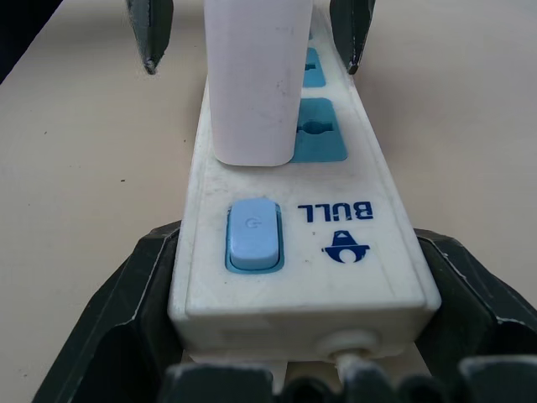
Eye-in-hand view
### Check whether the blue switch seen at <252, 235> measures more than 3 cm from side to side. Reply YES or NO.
NO

